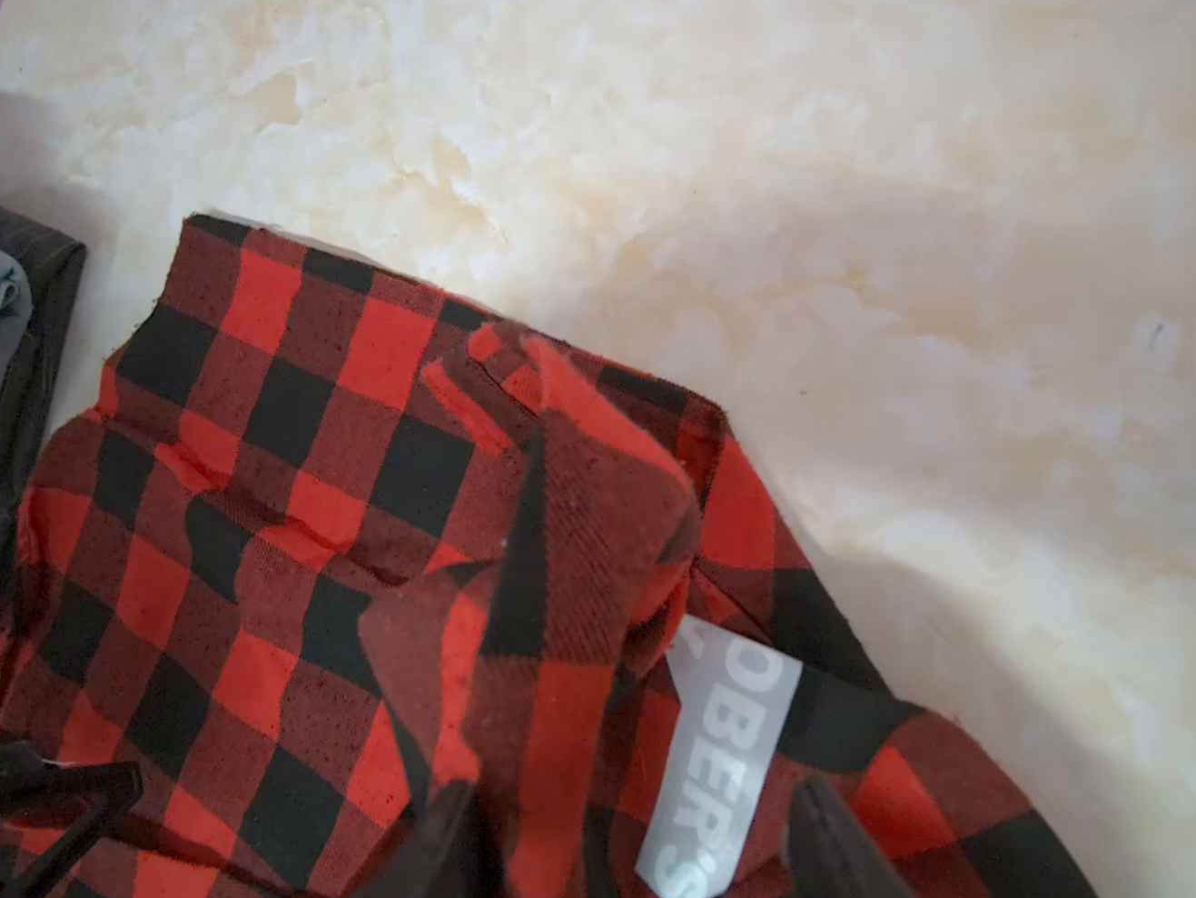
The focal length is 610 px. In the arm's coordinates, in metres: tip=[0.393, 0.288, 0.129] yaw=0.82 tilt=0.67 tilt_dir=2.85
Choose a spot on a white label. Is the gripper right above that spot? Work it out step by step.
White label: pixel (724, 768)
Spot straight below the gripper: (726, 684)
Gap right in the picture ≈ -0.002 m
Gap up in the picture ≈ -0.023 m
Picture right, in the arm's axes = (cos(yaw), sin(yaw)) = (cos(0.82), sin(0.82)) = (0.682, 0.731)
Picture up, in the arm's axes = (-sin(yaw), cos(yaw)) = (-0.731, 0.682)
Move = gap right · picture right + gap up · picture up = -0.002 · (0.682, 0.731) + (-0.023) · (-0.731, 0.682) = (0.015, -0.017) m
Goal = tip + move = (0.393, 0.288) + (0.015, -0.017) = (0.408, 0.271) m
Length of the move = √(0.015² + (-0.017)²) = 0.023 m
Lined up (within 0.02 m)? 0.023 ≥ 0.02, so no
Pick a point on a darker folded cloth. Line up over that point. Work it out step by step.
Darker folded cloth: pixel (34, 343)
Spot straight below the gripper: (726, 684)
Gap right in the picture ≈ -0.362 m
Gap up in the picture ≈ 0.140 m
Picture right, in the arm's axes = (cos(yaw), sin(yaw)) = (cos(0.82), sin(0.82)) = (0.682, 0.731)
Picture up, in the arm's axes = (-sin(yaw), cos(yaw)) = (-0.731, 0.682)
Move = gap right · picture right + gap up · picture up = -0.362 · (0.682, 0.731) + 0.140 · (-0.731, 0.682) = (-0.349, -0.169) m
Goal = tip + move = (0.393, 0.288) + (-0.349, -0.169) = (0.044, 0.119) m
Length of the move = √((-0.349)² + (-0.169)²) = 0.388 m
Lined up already (within 0.02 m)? 0.388 ≥ 0.02, so no
